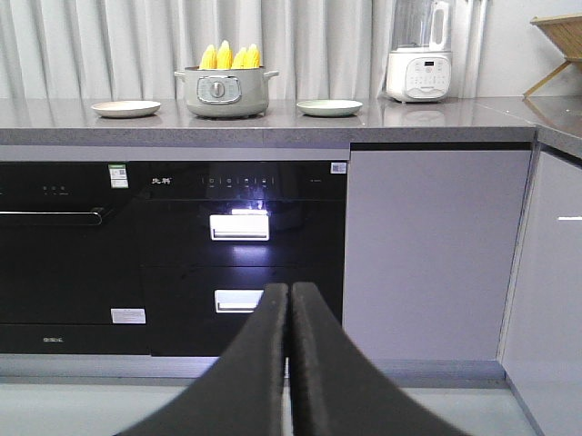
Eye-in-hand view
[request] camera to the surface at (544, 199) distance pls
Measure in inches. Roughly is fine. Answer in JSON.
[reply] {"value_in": 44}
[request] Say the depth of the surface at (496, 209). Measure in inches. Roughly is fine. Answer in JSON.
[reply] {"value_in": 48}
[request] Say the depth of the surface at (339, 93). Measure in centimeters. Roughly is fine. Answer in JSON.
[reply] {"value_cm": 175}
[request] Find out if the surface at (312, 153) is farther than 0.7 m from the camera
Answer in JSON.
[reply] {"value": true}
